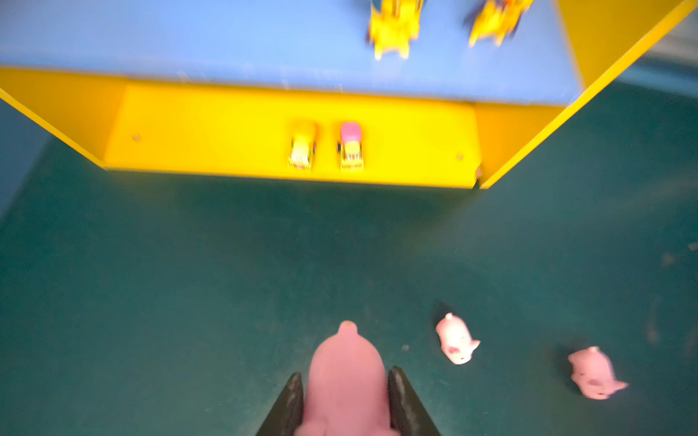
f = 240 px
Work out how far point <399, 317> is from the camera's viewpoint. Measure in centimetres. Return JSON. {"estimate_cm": 28.2}
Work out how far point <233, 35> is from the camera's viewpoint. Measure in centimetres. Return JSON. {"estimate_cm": 19.7}
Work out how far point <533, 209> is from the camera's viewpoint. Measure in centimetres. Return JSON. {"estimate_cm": 33.3}
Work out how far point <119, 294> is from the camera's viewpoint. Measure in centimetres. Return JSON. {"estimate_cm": 27.0}
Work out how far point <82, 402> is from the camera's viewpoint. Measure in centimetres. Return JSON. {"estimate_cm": 24.0}
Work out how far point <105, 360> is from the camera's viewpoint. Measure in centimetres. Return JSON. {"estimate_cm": 25.2}
